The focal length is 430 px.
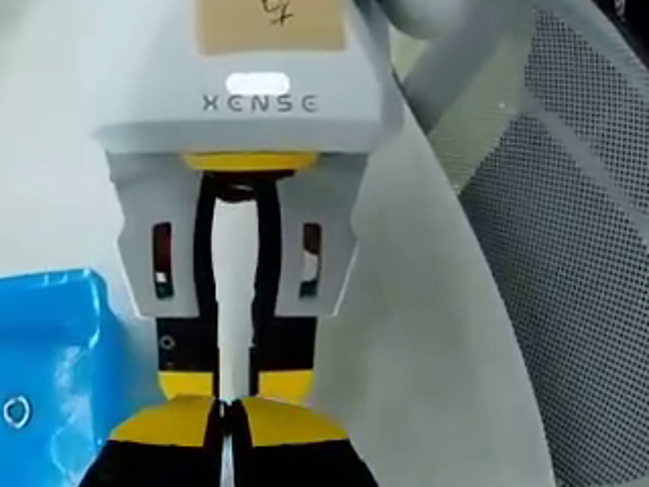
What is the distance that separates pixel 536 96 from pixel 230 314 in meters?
0.271

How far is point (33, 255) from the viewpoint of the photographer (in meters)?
0.234

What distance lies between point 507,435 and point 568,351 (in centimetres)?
9.3

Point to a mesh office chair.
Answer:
[645, 284]

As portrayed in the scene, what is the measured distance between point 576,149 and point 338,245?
0.733 ft

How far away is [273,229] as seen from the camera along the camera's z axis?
0.148m

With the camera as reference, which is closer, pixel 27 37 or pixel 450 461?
pixel 450 461

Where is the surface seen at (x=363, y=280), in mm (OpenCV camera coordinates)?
(24, 22, 258)

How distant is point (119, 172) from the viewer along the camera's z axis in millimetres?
124

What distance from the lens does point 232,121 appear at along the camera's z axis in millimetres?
67

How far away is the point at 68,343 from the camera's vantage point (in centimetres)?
20.9

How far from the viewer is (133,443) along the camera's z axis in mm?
77

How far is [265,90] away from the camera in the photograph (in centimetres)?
6.6

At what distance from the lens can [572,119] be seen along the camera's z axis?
0.866ft

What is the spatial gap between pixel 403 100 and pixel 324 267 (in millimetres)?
242

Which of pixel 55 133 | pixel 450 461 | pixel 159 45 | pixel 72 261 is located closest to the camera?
pixel 159 45

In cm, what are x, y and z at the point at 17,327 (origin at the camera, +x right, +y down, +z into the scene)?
(-17.5, 5.4, 20.1)

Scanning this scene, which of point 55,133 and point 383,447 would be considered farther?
point 55,133
